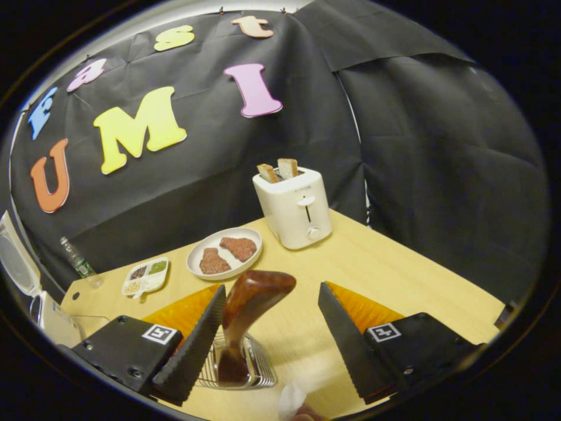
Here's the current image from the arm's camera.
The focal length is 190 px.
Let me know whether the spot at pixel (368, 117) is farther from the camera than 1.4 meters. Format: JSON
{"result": false}
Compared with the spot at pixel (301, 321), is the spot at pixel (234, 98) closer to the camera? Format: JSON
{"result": false}
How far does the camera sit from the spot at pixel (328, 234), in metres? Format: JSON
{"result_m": 0.400}
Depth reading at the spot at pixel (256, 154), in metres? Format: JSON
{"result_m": 0.653}
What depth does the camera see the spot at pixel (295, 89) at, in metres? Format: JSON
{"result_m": 0.636}
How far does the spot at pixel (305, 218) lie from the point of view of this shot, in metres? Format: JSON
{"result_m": 0.363}
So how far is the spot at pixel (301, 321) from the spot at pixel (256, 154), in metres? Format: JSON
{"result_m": 0.606}
